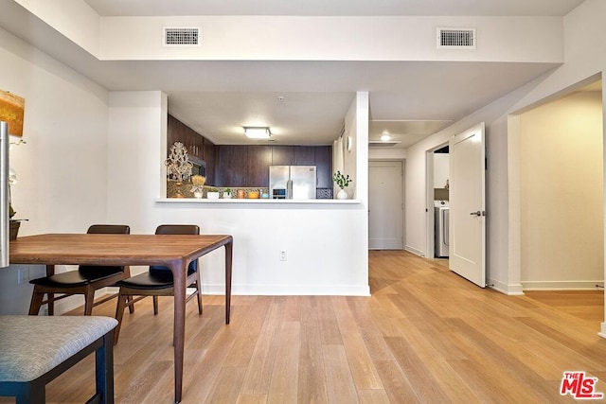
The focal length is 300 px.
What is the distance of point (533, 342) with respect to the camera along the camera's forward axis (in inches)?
82.6

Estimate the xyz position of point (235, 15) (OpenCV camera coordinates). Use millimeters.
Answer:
(-557, -1533, 2498)

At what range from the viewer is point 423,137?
17.8 ft

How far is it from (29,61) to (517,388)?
384 centimetres

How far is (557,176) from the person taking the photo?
3436mm

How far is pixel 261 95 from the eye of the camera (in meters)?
3.41

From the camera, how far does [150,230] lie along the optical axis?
10.3ft

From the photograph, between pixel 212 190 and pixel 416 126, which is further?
pixel 212 190

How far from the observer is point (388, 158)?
632cm

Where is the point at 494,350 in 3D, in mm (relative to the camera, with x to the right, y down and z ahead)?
(1243, 964, 1970)

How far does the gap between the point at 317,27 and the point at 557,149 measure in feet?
9.96

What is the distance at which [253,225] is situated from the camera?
3.20 metres

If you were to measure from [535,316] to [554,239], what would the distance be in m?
1.31

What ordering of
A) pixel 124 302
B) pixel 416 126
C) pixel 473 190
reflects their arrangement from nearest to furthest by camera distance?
pixel 124 302, pixel 473 190, pixel 416 126

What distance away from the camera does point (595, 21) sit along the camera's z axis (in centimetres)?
227

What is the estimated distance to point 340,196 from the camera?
3.30 meters

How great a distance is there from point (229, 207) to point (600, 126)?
4.26 m

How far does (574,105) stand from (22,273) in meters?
5.55

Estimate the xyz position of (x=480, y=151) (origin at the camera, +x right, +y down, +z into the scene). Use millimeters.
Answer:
(2062, -583, 3529)

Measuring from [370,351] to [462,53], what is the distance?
242 cm

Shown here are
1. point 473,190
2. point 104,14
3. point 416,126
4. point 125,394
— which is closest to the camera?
point 125,394

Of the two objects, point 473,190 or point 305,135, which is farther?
point 305,135

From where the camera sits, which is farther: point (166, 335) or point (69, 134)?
point (69, 134)
